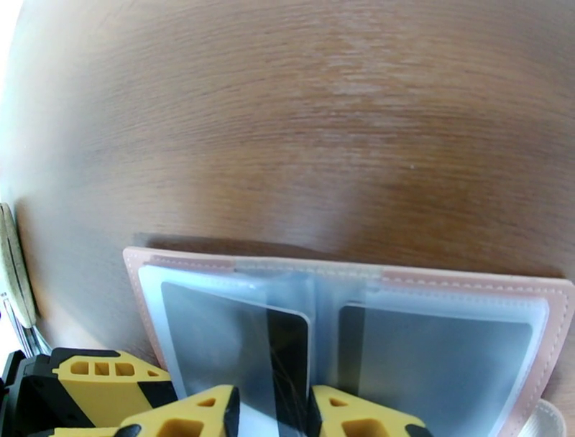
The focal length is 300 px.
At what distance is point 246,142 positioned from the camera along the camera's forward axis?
0.08 metres

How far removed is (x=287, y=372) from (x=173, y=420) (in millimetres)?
35

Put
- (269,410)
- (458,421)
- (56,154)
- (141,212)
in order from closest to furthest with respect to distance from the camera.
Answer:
1. (458,421)
2. (269,410)
3. (141,212)
4. (56,154)

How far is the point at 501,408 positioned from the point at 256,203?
9.5cm

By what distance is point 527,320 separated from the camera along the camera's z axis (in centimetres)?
5.1

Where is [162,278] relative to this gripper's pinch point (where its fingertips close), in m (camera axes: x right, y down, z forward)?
(-0.041, -0.036, 0.004)

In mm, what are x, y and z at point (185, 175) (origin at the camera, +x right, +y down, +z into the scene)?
(-32, -21, 96)

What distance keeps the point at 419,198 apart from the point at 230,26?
7.3cm

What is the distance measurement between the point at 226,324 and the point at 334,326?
0.102 ft

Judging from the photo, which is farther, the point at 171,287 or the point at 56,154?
the point at 56,154

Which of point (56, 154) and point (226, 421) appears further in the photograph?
point (56, 154)

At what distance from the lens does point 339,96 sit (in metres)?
0.07

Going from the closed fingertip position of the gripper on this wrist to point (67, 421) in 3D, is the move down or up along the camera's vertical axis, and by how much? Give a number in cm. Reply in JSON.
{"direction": "down", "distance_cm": 4.2}

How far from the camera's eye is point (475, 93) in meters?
0.05

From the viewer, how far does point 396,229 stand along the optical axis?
0.226ft

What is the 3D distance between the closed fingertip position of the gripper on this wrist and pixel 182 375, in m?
0.04

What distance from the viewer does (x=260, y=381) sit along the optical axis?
0.274 ft

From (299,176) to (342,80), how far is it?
0.03m

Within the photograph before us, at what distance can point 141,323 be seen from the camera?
0.14 meters

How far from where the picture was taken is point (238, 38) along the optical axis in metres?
0.07

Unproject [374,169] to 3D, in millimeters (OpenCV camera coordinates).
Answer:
(22, -16, 68)

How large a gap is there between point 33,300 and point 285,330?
0.37 meters

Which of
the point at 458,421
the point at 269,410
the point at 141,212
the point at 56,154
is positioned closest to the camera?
the point at 458,421

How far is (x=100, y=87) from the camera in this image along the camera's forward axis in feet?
0.36

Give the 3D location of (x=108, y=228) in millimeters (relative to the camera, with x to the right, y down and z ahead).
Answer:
(-83, -5, 128)

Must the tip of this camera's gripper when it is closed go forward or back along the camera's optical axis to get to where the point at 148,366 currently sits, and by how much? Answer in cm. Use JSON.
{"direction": "forward", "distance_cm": 3.0}

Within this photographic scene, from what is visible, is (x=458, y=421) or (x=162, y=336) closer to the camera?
(x=458, y=421)
